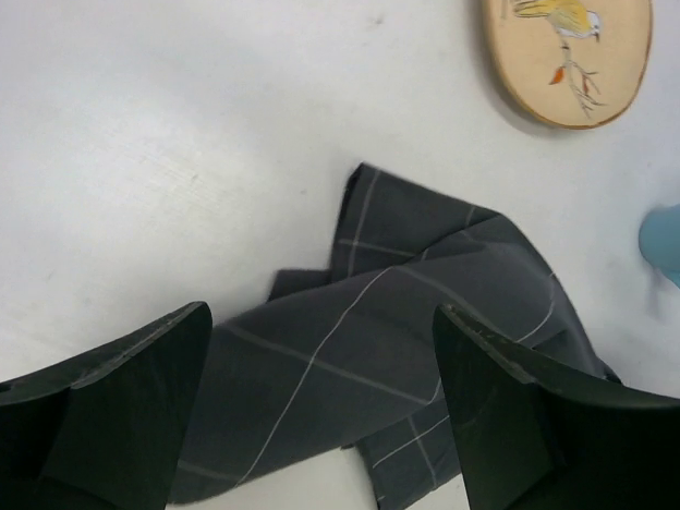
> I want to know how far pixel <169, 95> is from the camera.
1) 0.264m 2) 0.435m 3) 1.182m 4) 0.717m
1
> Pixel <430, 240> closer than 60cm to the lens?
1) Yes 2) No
1
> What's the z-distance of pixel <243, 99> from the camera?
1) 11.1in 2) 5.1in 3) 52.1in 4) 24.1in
1
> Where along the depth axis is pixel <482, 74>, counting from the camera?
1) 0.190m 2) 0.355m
2
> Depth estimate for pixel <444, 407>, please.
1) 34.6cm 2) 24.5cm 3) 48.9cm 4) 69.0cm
1
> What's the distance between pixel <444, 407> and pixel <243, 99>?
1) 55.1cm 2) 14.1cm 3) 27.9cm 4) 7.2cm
3
